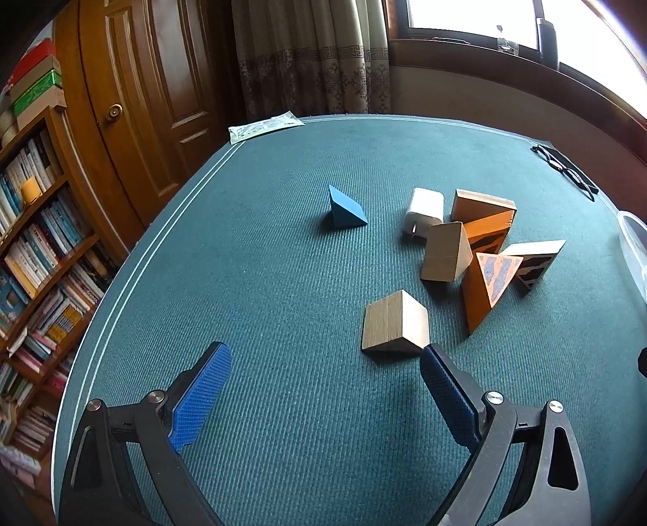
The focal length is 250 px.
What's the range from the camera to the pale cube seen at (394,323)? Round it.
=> approximately 12 cm
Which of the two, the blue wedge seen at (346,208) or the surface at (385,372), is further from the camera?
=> the blue wedge seen at (346,208)
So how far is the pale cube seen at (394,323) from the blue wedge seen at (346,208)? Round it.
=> approximately 10 cm
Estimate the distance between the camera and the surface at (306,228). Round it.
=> approximately 21 cm
